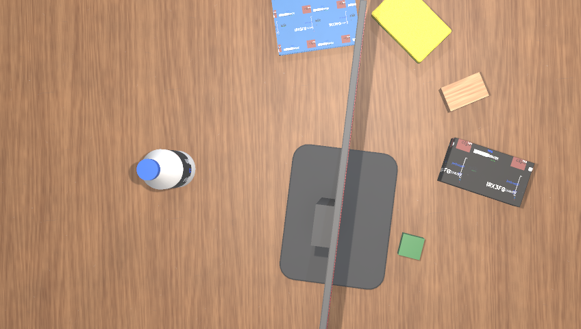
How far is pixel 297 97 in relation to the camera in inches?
60.51

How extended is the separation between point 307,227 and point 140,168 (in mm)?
328

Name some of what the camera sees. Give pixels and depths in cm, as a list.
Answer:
- sponge (412, 26): 149.9 cm
- block (410, 246): 149.1 cm
- bottle (166, 168): 137.3 cm

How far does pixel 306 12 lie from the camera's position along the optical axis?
4.996 ft

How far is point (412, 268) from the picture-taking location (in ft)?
5.00

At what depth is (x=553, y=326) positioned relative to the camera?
1.51 meters

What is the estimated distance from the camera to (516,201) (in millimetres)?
1451

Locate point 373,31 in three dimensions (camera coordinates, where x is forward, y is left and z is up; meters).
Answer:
(1.529, -0.134, 0.214)

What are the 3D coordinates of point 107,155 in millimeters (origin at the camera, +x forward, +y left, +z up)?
(1556, 300, 14)

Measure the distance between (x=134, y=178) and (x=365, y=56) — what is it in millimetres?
425

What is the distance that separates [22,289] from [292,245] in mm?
451

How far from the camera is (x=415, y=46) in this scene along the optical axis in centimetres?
149.8

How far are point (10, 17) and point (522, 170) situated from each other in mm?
861

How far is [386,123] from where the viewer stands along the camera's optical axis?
1.53 m

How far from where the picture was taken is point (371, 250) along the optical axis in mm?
1519
